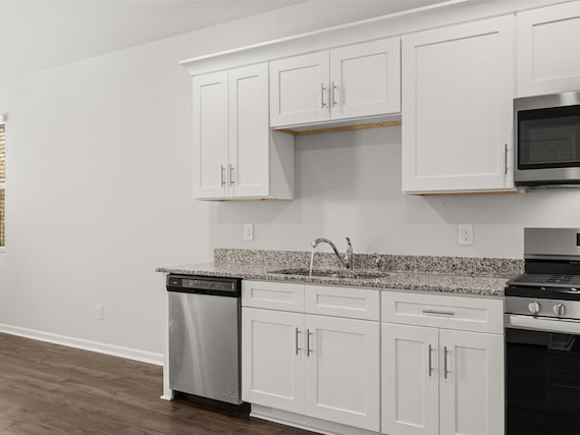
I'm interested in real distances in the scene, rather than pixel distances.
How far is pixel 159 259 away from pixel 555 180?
9.99 feet

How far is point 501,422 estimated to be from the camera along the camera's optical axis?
252 centimetres

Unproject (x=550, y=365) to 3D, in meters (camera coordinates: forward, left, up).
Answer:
(2.37, -1.10, -0.62)

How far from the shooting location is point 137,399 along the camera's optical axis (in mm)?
3683

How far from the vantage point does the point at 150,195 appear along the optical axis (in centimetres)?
463

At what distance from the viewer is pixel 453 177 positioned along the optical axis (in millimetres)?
2905

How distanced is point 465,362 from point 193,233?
243cm

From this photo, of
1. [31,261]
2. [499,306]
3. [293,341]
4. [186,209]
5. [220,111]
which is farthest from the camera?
[31,261]

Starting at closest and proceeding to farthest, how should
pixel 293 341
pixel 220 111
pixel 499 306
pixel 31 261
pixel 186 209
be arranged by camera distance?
pixel 499 306
pixel 293 341
pixel 220 111
pixel 186 209
pixel 31 261

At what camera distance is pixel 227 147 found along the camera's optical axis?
3731mm

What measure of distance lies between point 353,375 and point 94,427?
151cm

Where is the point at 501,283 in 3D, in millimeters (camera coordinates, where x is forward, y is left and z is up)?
(2743, -1025, -322)

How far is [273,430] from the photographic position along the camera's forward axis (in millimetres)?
3189

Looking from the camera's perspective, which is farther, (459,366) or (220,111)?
(220,111)

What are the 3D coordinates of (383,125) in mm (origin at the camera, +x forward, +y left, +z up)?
(3455, -574, 562)

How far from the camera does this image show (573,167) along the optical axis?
102 inches

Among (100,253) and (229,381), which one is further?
(100,253)

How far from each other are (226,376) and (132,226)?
1.88 meters

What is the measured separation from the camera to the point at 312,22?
12.4 feet

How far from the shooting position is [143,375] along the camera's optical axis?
423 centimetres

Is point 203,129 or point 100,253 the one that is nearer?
point 203,129

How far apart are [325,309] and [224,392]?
0.89 metres

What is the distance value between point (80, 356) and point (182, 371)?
1696 millimetres
